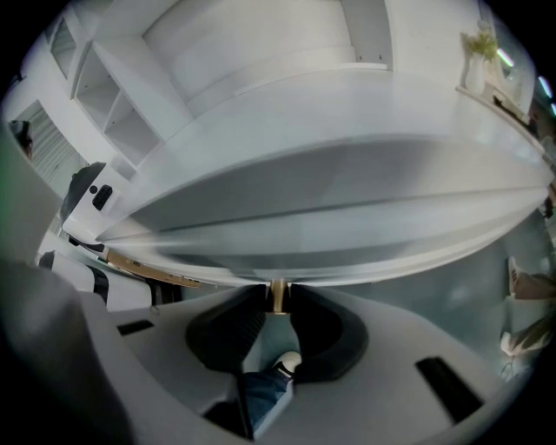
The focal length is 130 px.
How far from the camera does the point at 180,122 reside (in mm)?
375

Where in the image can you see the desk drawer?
(347, 217)

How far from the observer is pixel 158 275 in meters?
0.572
